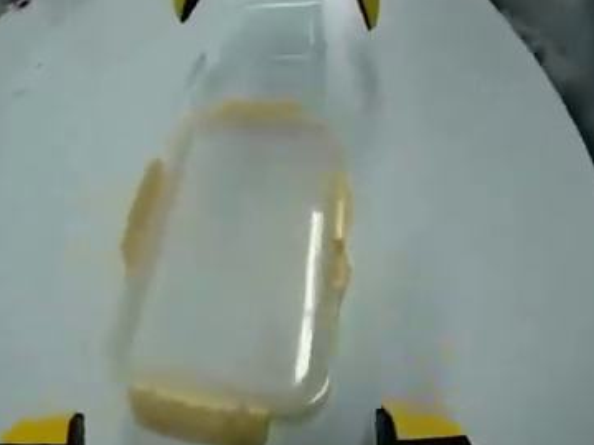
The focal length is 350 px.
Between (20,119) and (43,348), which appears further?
(20,119)

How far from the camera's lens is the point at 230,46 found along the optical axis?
0.933 feet

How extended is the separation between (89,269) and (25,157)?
15.7 cm

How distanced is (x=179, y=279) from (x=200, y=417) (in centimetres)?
7.1

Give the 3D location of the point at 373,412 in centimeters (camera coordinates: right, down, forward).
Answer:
(3.7, 8.2, 13.6)

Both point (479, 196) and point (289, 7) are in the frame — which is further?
point (289, 7)

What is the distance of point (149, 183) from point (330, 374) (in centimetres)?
15.4

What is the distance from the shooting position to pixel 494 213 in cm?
18.5

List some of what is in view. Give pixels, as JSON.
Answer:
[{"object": "clear plastic container", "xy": [240, 284]}]

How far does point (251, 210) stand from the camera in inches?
7.50

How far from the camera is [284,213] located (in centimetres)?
18.9

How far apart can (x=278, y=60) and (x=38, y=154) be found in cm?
21.8

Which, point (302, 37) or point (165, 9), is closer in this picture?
point (302, 37)

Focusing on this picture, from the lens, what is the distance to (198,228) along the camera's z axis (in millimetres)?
186

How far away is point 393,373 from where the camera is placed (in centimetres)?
14.4

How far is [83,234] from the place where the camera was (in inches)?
7.41

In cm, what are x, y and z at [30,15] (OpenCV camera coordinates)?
(-56.2, -49.6, 51.5)

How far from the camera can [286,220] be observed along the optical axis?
0.19 m
